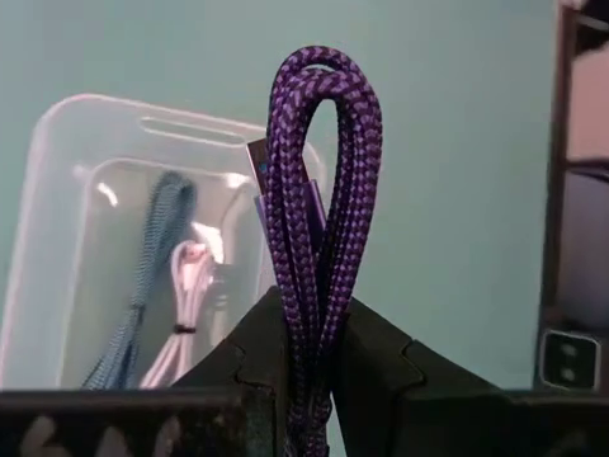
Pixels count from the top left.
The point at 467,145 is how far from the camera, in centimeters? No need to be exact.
Roughly 34 cm from the viewpoint.
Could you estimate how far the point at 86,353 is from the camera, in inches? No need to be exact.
It's 10 in away.
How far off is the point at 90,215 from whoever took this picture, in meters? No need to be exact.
The depth is 0.24 m.
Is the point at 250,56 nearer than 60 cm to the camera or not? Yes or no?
Yes.
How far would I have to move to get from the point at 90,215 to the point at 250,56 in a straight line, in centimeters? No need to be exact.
That's roughly 15 cm.
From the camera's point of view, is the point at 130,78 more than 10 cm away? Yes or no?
Yes.
